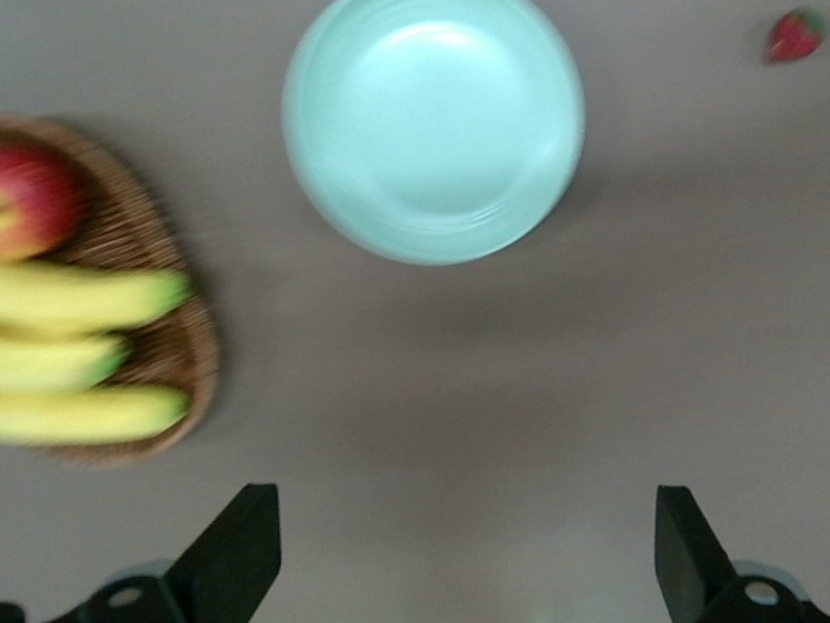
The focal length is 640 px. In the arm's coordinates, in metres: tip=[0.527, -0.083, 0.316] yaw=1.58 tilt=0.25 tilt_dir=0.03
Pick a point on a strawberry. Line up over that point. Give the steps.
Strawberry: pixel (797, 33)
Going straight down, the gripper lands at: (492, 198)
Error right in the picture ≈ 0.213 m
Error up in the picture ≈ 0.111 m
Picture right, in the arm's axes = (cos(yaw), sin(yaw)) = (cos(1.58), sin(1.58)) = (-0.009, 1.000)
Picture up, in the arm's axes = (-sin(yaw), cos(yaw)) = (-1.000, -0.009)
Move = error right * picture right + error up * picture up = 0.213 * (-0.009, 1.000) + 0.111 * (-1.000, -0.009) = (-0.113, 0.212) m
New position = tip + move = (0.527, -0.083) + (-0.113, 0.212) = (0.414, 0.129) m
Length of the move = sqrt((-0.113)^2 + 0.212^2) = 0.240 m
Lined up already (within 0.02 m)? 0.240 >= 0.02, so no
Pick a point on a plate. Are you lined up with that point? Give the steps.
Plate: pixel (433, 107)
Going straight down, the gripper lands at: (492, 198)
Error right in the picture ≈ -0.040 m
Error up in the picture ≈ 0.065 m
Picture right, in the arm's axes = (cos(yaw), sin(yaw)) = (cos(1.58), sin(1.58)) = (-0.009, 1.000)
Picture up, in the arm's axes = (-sin(yaw), cos(yaw)) = (-1.000, -0.009)
Move = error right * picture right + error up * picture up = -0.040 * (-0.009, 1.000) + 0.065 * (-1.000, -0.009) = (-0.065, -0.041) m
New position = tip + move = (0.527, -0.083) + (-0.065, -0.041) = (0.462, -0.124) m
Length of the move = sqrt((-0.065)^2 + (-0.041)^2) = 0.077 m
Lined up (within 0.02 m)? 0.077 >= 0.02, so no
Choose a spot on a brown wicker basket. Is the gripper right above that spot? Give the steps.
Brown wicker basket: pixel (127, 234)
Going straight down, the gripper lands at: (492, 198)
Error right in the picture ≈ -0.274 m
Error up in the picture ≈ -0.021 m
Picture right, in the arm's axes = (cos(yaw), sin(yaw)) = (cos(1.58), sin(1.58)) = (-0.009, 1.000)
Picture up, in the arm's axes = (-sin(yaw), cos(yaw)) = (-1.000, -0.009)
Move = error right * picture right + error up * picture up = -0.274 * (-0.009, 1.000) + (-0.021) * (-1.000, -0.009) = (0.023, -0.274) m
New position = tip + move = (0.527, -0.083) + (0.023, -0.274) = (0.550, -0.357) m
Length of the move = sqrt(0.023^2 + (-0.274)^2) = 0.275 m
Lined up (within 0.02 m)? 0.275 >= 0.02, so no
